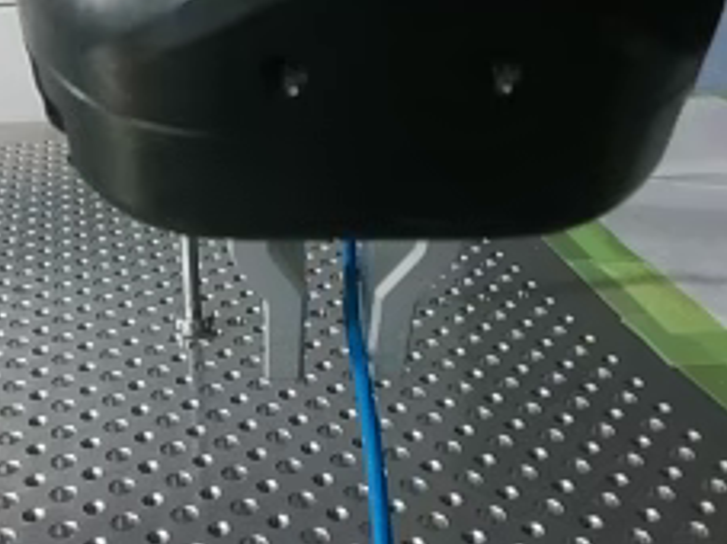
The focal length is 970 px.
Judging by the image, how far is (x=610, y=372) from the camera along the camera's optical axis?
417 mm

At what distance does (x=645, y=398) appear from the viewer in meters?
0.399

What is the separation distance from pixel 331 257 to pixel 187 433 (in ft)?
0.586

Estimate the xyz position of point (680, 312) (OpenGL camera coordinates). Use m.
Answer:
(0.147, -0.019, -0.476)

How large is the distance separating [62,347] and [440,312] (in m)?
0.176

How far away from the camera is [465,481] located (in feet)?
1.130

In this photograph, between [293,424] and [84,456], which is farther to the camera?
[293,424]

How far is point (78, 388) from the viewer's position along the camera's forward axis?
0.388 meters

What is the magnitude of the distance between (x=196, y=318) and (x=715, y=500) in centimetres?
22.4

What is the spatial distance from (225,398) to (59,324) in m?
0.106

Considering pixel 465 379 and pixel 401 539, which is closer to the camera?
pixel 401 539

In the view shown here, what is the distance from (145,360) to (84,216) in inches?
7.59

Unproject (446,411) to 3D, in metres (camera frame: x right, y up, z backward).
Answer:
(0.032, -0.054, -0.383)

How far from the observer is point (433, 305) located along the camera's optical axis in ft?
1.546

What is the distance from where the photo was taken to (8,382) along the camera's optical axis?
39.2 centimetres

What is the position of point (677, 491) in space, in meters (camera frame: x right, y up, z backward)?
(0.106, -0.075, -0.342)

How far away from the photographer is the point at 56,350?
41.8 centimetres

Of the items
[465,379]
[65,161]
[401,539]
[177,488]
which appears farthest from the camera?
[65,161]

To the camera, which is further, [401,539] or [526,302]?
[526,302]

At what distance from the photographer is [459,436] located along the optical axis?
1.204ft

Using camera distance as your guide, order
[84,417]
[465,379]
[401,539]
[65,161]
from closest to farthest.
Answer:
[401,539] < [84,417] < [465,379] < [65,161]

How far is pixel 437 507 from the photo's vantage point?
326 mm

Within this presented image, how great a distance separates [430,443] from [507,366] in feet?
0.236
